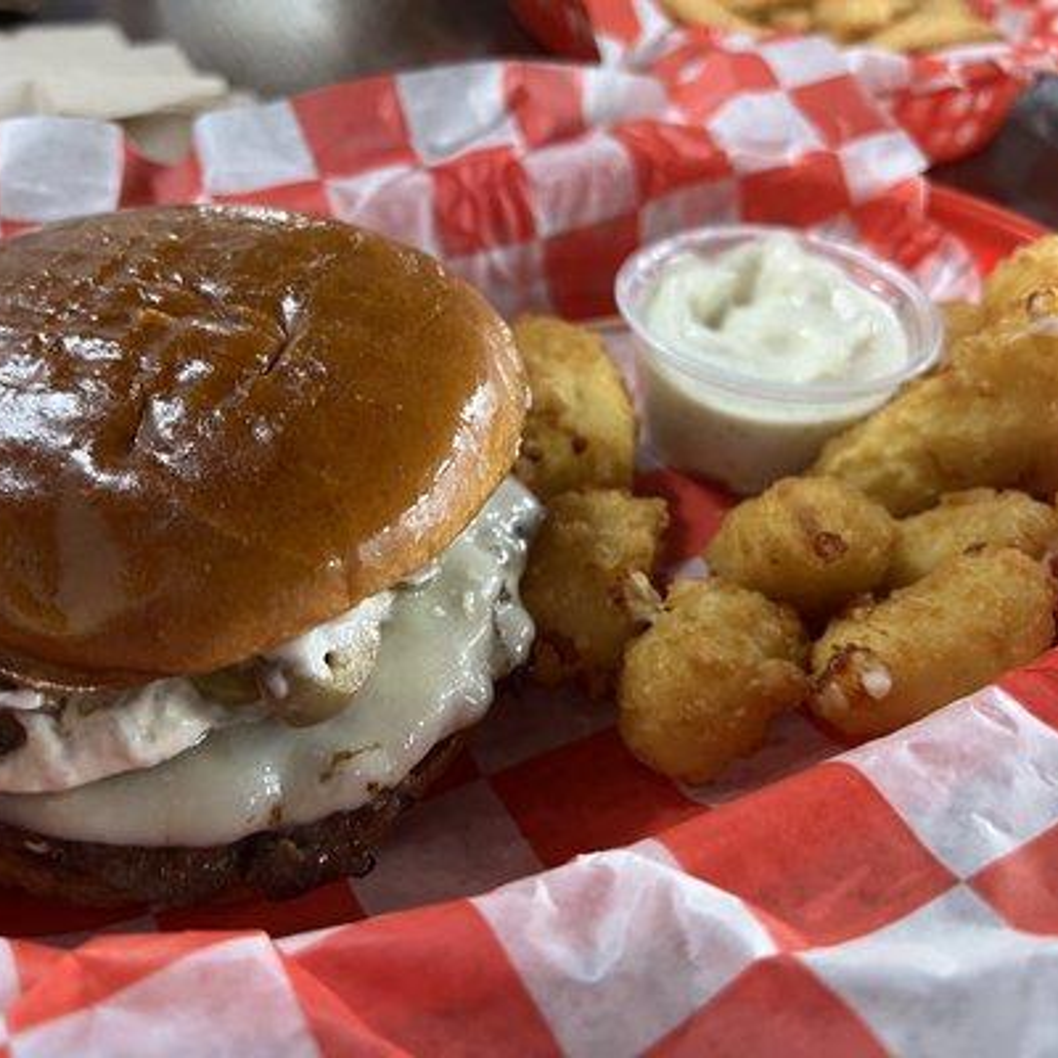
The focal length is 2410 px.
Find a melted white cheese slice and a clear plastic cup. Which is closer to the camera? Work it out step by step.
Melted white cheese slice: at (347, 744), depth ≈ 38.6 cm
Clear plastic cup: at (747, 403), depth ≈ 47.2 cm
Compare the depths: 38.6 < 47.2
Closer: melted white cheese slice
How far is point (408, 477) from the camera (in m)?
0.374
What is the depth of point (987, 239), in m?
0.530
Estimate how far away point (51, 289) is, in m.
0.394
